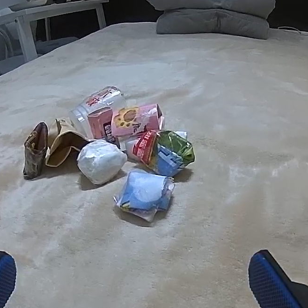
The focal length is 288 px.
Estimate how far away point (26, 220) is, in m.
0.275
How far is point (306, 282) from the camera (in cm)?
19.5
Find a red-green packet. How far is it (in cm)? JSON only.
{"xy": [166, 148], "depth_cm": 28.7}
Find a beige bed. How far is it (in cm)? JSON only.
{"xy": [297, 170], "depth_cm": 28.1}
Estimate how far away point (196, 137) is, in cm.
34.4
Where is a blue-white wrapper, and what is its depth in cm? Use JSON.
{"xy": [146, 196], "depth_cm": 25.1}
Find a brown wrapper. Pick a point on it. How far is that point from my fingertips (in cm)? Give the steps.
Where the fingertips would meet: at (131, 254), depth ≈ 12.9 cm
Brown wrapper: at (36, 151), depth ≈ 31.0 cm
Ahead = object depth − fingertip depth = 31.0 − 12.9 = 18.1 cm
Right of the fingertips ≈ -10.5 cm
Down from the fingertips ≈ -6.3 cm
Distance = √(ahead² + right² + down²) = √(18.1² + (-10.5)² + (-6.3)²) = 21.9 cm
